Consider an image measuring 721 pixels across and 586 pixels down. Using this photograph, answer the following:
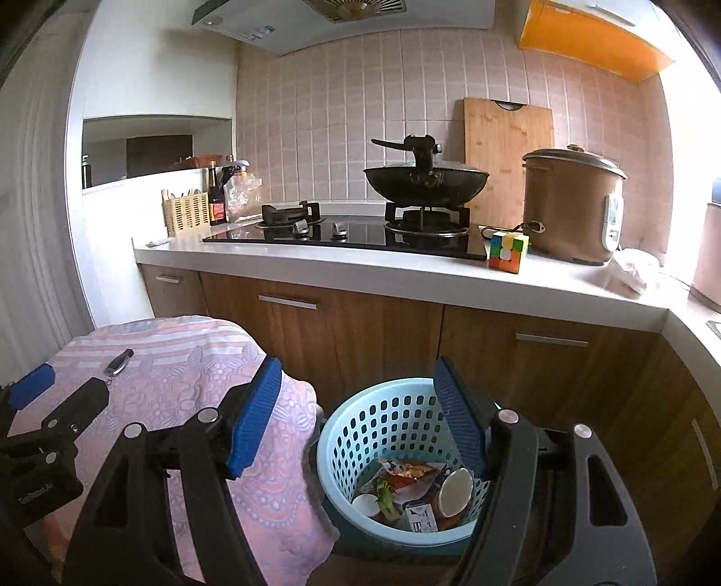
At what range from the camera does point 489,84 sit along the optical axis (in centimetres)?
66.2

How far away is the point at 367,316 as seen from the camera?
19.43 inches

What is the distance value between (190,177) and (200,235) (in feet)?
1.15

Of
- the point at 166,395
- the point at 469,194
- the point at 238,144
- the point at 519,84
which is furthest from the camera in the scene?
the point at 238,144

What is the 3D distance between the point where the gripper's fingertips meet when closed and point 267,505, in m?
0.20

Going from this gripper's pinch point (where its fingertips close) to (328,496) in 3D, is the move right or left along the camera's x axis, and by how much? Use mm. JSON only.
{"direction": "left", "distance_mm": 36}

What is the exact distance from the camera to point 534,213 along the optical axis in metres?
0.52

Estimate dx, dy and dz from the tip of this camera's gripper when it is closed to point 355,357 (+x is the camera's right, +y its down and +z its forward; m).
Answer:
(-0.009, 0.090, 0.414)

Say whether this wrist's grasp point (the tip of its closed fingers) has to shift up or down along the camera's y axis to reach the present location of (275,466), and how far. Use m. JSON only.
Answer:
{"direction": "down", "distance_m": 0.145}

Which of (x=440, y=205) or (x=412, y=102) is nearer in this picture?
(x=440, y=205)

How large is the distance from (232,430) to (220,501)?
3.0 centimetres

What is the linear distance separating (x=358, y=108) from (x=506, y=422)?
107.1cm

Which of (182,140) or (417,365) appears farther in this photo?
(182,140)

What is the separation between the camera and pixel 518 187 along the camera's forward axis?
72.6 centimetres

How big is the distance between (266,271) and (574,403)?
0.68 meters

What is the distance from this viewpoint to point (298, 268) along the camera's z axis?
19.43 inches

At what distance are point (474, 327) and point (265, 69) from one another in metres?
1.32

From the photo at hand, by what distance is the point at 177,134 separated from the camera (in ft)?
3.41

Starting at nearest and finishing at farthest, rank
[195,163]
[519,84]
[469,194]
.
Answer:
1. [469,194]
2. [519,84]
3. [195,163]

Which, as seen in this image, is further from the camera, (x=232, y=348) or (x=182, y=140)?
(x=182, y=140)

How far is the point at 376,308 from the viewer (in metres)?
0.48

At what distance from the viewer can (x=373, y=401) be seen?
408 mm

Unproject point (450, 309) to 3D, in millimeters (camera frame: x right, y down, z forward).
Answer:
(146, 25, 431)

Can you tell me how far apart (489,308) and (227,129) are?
4.360ft

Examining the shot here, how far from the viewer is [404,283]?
1.413ft

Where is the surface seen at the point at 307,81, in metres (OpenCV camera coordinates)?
(-0.212, -0.860, 0.872)

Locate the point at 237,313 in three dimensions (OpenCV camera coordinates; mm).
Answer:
(-297, 47, 630)
